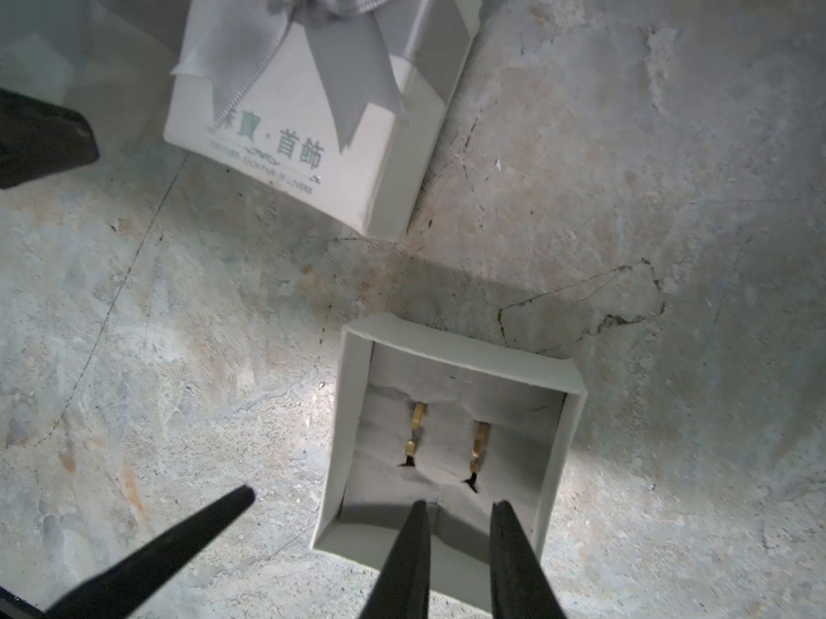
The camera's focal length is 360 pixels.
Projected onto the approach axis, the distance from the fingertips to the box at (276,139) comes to 49 millimeters.
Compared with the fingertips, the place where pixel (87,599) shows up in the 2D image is lower.
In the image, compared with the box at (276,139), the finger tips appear lower.
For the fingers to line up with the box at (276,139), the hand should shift 52 millimeters left.
